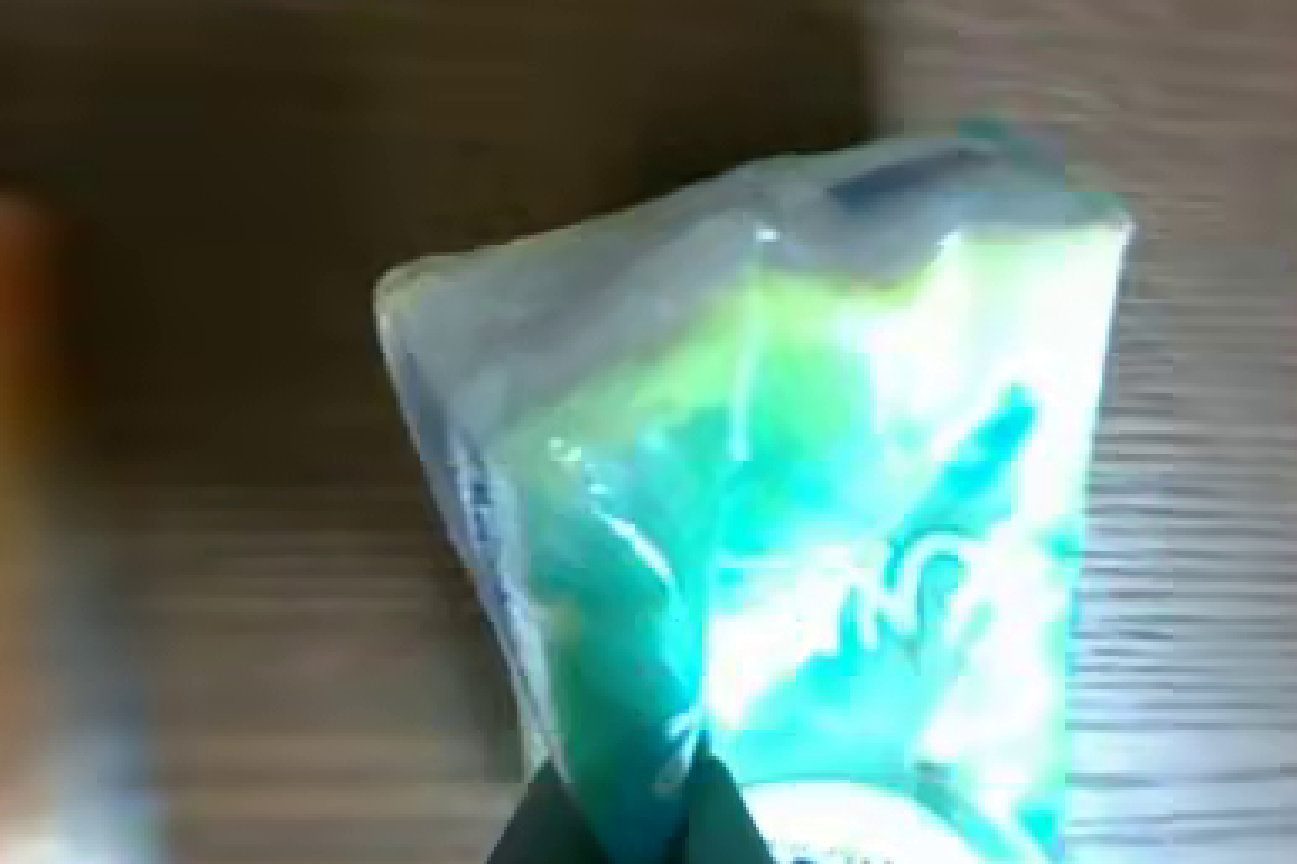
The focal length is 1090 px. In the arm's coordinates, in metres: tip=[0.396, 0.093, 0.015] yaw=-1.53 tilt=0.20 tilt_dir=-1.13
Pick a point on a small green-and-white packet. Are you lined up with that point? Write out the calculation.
Small green-and-white packet: pixel (855, 489)
Where the gripper would land: (623, 816)
Offset right in the image ≈ 0.018 m
Offset up in the image ≈ 0.030 m
Image right, in the arm's axes = (cos(yaw), sin(yaw)) = (cos(-1.53), sin(-1.53)) = (0.041, -0.999)
Image up, in the arm's axes = (-sin(yaw), cos(yaw)) = (0.999, 0.041)
Move = offset right · image right + offset up · image up = 0.018 · (0.041, -0.999) + 0.030 · (0.999, 0.041) = (0.031, -0.017) m
New position = tip + move = (0.396, 0.093) + (0.031, -0.017) = (0.427, 0.076) m
Distance to move = √(0.031² + (-0.017)²) = 0.035 m
Lined up (within 0.02 m)? 0.035 ≥ 0.02, so no
